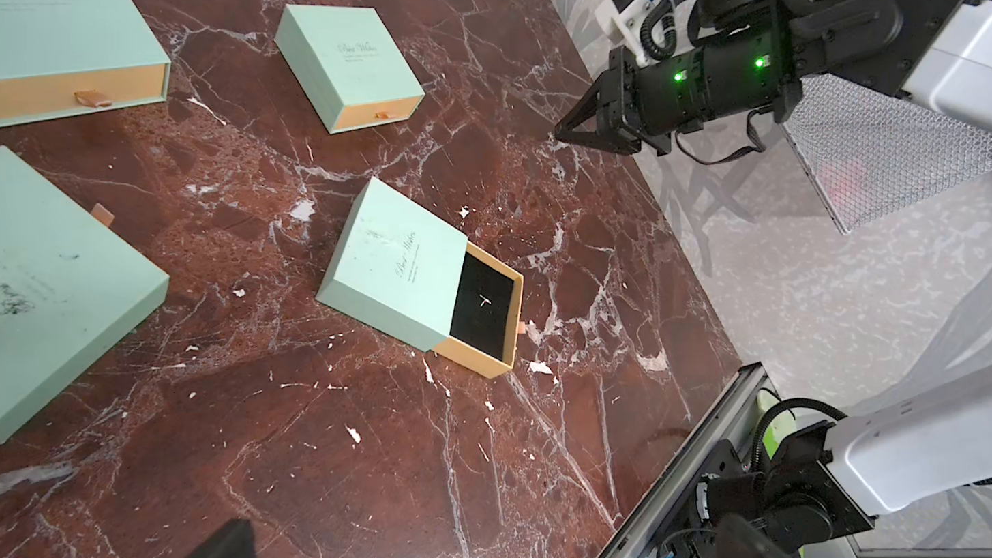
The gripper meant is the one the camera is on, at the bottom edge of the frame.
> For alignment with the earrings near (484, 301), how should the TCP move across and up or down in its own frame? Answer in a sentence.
The gripper should go 0.001 m to the right and 0.101 m down.
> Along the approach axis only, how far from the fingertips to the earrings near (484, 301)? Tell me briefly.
0.279 m or so.
